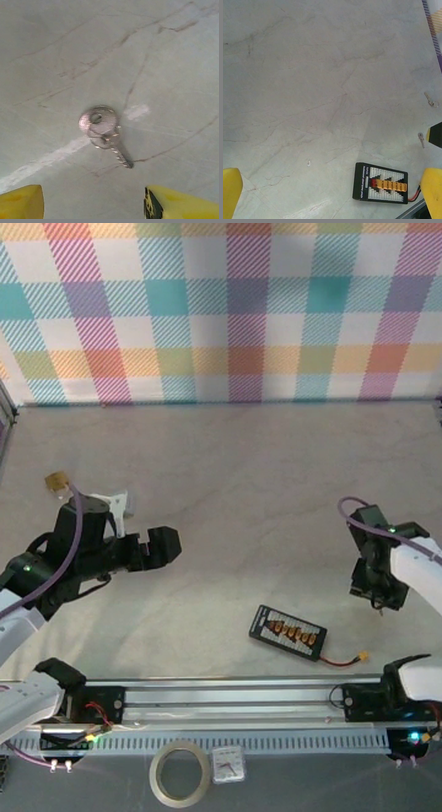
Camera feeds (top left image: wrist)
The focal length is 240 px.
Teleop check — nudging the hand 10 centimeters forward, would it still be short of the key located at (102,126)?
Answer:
no
